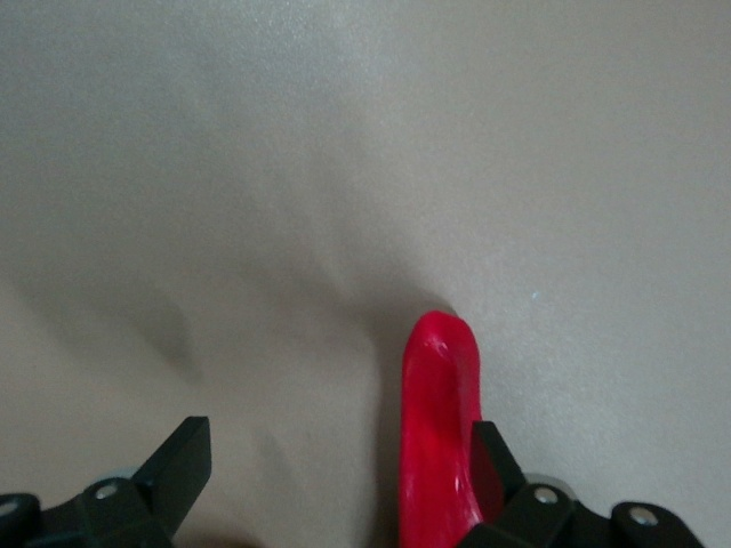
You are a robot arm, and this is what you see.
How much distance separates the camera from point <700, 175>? Point <700, 175> appears at a camera distance of 0.170 m.
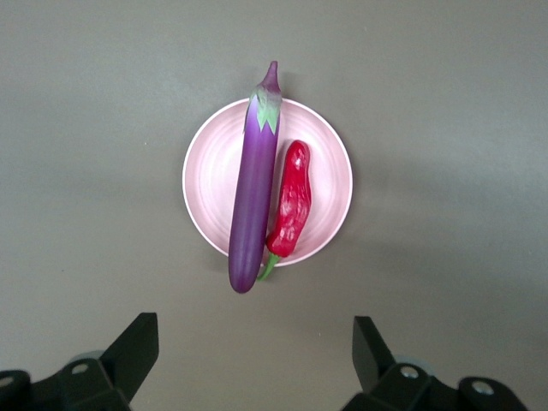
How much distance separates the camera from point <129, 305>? Point <129, 305> appears at a camera distance of 0.467 m.
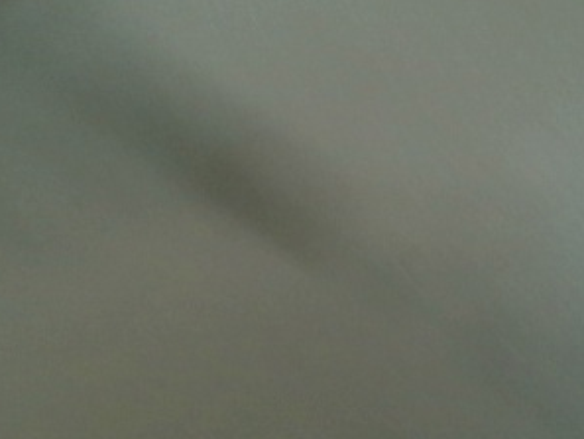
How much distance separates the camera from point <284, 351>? Point <284, 351> appears at a camera distance of 0.281 m.
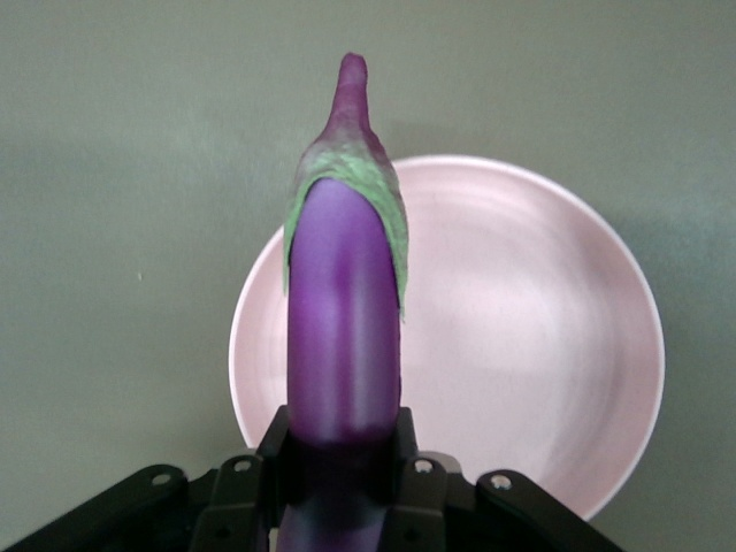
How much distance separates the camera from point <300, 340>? Point <300, 340> appears at a camera distance of 0.120 m.
